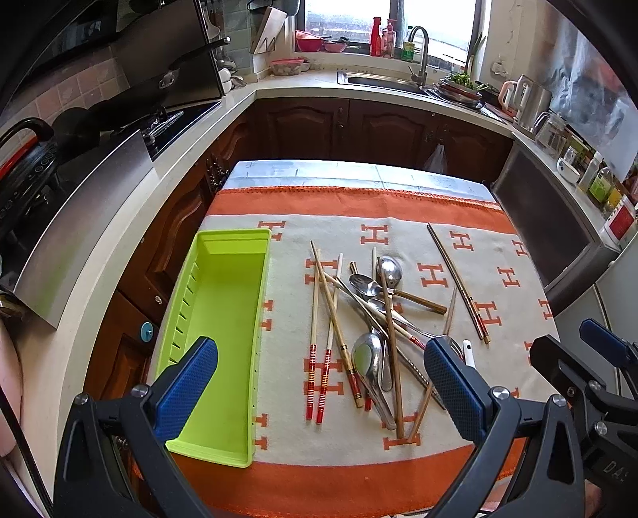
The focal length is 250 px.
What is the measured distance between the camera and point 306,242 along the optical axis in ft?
1.26

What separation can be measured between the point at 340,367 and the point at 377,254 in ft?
0.61

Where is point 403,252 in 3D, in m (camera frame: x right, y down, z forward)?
(0.138, -0.029, 0.378)

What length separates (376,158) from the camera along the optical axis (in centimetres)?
91.9

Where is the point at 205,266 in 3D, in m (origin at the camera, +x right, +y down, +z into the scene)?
(-0.173, -0.006, 0.349)

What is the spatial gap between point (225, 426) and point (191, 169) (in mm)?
492

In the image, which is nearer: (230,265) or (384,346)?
(384,346)

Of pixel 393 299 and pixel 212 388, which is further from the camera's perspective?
pixel 393 299

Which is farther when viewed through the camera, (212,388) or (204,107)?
(204,107)

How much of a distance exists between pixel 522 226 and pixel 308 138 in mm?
936

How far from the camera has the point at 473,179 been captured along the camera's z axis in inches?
36.35

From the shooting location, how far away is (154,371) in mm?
252

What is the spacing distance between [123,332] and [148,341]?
0.07 meters

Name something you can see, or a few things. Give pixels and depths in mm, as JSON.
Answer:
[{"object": "empty green tray", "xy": [223, 335], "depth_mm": 291}, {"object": "chopsticks", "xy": [312, 353], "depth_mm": 279}, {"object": "metal spoons", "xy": [369, 359], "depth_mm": 256}]

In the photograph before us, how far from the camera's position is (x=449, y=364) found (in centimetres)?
8.5

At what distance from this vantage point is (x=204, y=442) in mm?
208

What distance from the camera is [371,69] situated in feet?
3.23

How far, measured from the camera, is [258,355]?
27.4 cm
